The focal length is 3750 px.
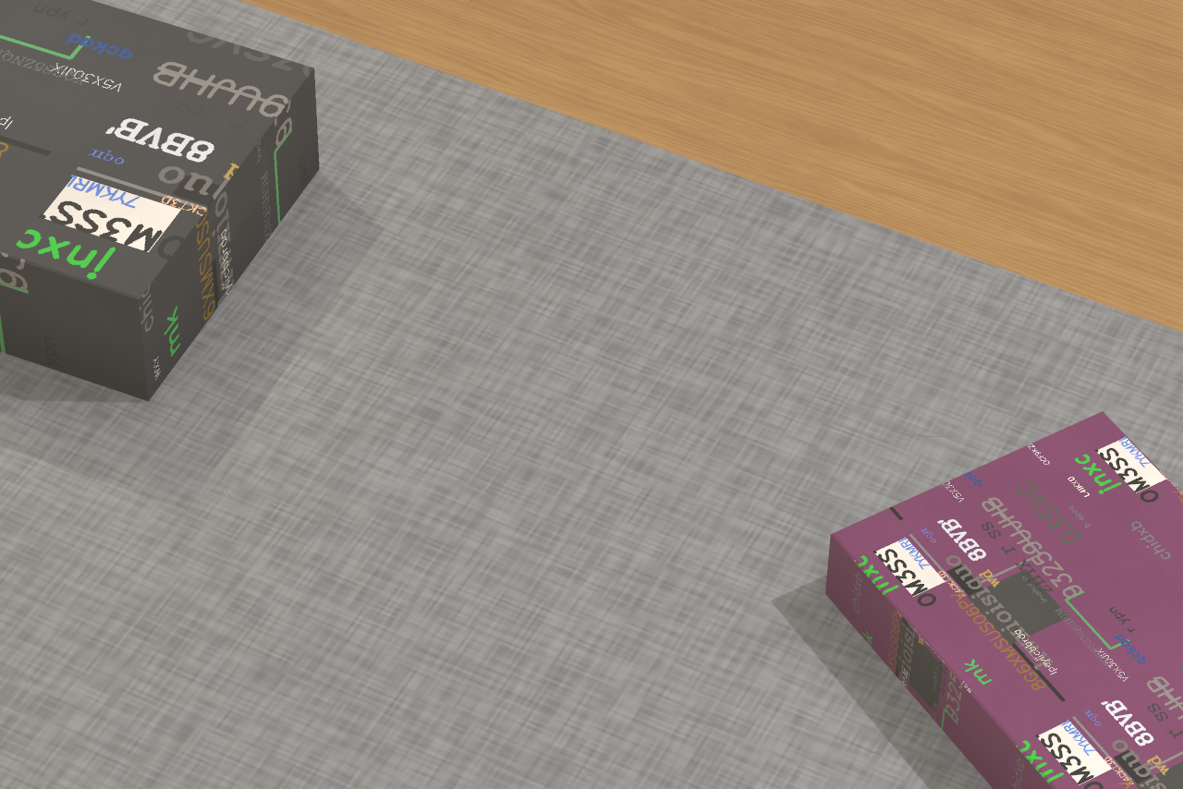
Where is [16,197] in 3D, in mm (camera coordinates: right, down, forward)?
(-230, -79, 1501)

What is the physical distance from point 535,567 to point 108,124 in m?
0.265

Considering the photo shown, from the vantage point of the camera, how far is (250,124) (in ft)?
5.034

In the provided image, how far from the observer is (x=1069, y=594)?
139.1cm

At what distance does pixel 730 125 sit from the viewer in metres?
2.826

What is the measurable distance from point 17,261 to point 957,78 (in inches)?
58.70

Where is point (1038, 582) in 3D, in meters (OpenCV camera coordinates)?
(0.166, 0.070, 1.395)

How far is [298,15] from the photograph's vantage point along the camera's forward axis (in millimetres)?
2909

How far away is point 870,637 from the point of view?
4.642 ft

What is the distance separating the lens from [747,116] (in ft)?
9.296

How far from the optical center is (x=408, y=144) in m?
1.614

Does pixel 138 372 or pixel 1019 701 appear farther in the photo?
pixel 138 372

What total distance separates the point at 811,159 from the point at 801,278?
1.250 metres

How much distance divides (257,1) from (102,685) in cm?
157.8

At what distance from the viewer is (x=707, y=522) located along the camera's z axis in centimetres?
146.2

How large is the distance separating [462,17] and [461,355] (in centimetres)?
141.4

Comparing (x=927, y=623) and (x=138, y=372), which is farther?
(x=138, y=372)

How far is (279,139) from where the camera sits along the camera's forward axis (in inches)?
60.96

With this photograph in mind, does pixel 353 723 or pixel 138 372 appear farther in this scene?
pixel 138 372

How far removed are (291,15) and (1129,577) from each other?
1.614m

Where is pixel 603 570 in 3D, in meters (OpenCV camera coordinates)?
(0.005, 0.068, 1.444)
